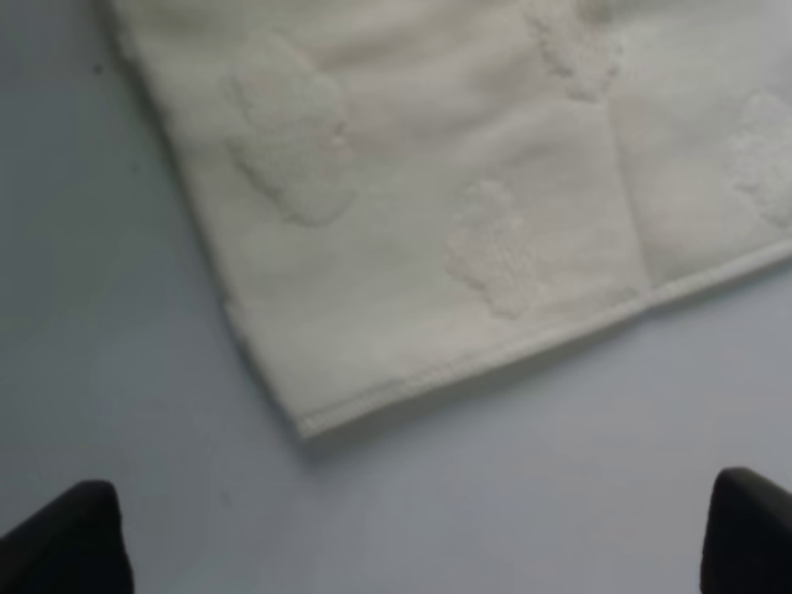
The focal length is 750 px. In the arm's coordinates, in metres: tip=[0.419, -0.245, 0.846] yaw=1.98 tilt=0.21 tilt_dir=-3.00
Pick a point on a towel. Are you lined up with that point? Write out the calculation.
Towel: at (441, 188)
Going straight down, the gripper lands at: (377, 344)
Offset right in the picture ≈ 0.019 m
Offset up in the picture ≈ 0.043 m
Picture right, in the arm's axes = (cos(yaw), sin(yaw)) = (cos(1.98), sin(1.98)) = (-0.398, 0.917)
Picture up, in the arm's axes = (-sin(yaw), cos(yaw)) = (-0.917, -0.398)
Move = offset right · picture right + offset up · picture up = 0.019 · (-0.398, 0.917) + 0.043 · (-0.917, -0.398) = (-0.047, 0.000) m
Goal = tip + move = (0.419, -0.245) + (-0.047, 0.000) = (0.372, -0.245) m
Distance to move = √((-0.047)² + 0.000²) = 0.047 m
Lined up (within 0.02 m)? 0.047 ≥ 0.02, so no
